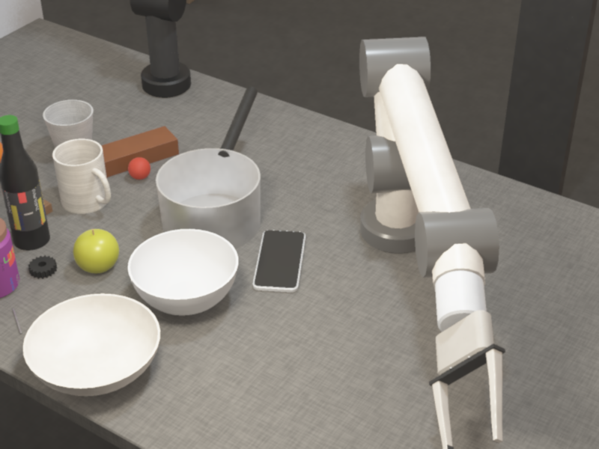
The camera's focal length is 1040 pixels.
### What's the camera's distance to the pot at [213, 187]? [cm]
180

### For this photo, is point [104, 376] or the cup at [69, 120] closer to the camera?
point [104, 376]

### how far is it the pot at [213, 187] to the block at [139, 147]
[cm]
18

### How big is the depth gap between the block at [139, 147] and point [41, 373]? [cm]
44

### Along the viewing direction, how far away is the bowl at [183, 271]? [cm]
163

